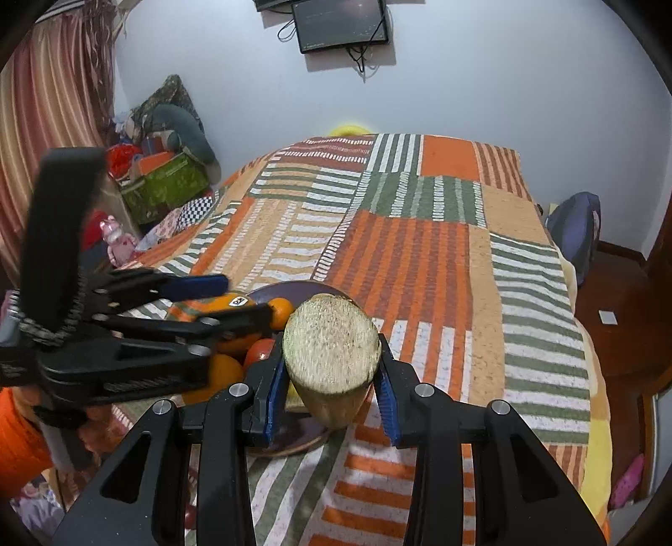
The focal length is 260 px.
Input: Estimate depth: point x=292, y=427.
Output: 182 millimetres
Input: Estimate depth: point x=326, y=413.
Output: 107 millimetres
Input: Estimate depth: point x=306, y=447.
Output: 159 millimetres
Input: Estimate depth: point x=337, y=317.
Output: 102 millimetres
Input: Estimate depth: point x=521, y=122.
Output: 771 millimetres
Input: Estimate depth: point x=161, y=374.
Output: 84 millimetres
